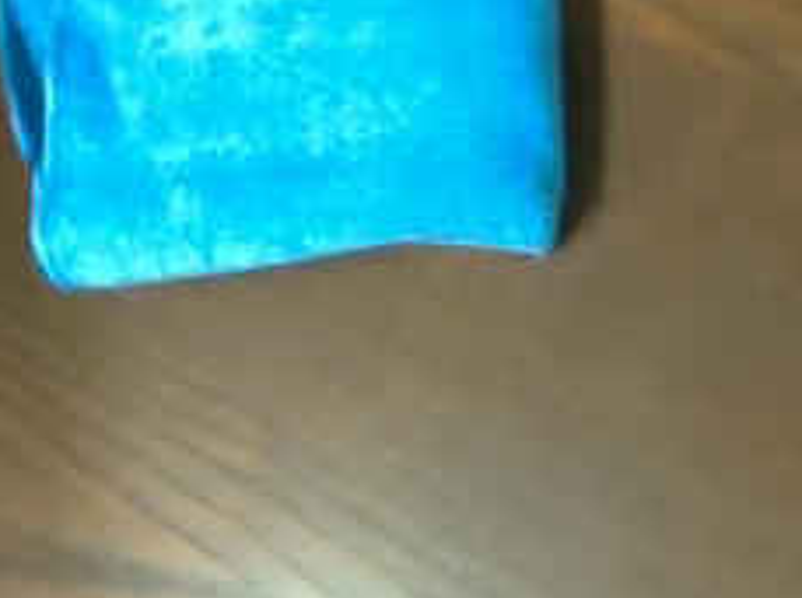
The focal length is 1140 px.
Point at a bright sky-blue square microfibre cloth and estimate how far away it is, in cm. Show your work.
Location: (288, 113)
Opposite edges: (8, 90), (557, 49)
Size in the image = √((557 − 8)² + (90 − 49)²) = 551 px
Physical size ≈ 15.4 cm
Distance = focal length × physical size ÷ size in the image = 1140 × 15.4 ÷ 551 = 31.9 cm
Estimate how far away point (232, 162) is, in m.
0.296
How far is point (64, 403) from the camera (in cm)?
32.7
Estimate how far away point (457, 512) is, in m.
0.298
